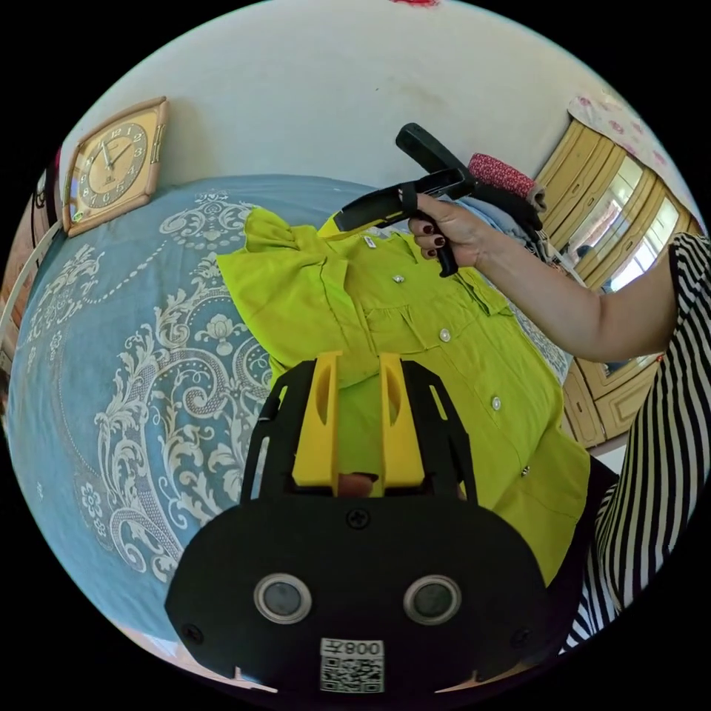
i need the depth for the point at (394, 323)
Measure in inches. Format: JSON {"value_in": 13.2}
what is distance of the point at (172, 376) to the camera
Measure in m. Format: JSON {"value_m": 0.186}
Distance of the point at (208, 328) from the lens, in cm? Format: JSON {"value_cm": 23.2}
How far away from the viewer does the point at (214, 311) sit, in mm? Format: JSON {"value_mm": 247}
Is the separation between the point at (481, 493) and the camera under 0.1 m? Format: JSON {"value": false}
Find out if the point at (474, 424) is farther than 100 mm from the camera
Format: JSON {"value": true}
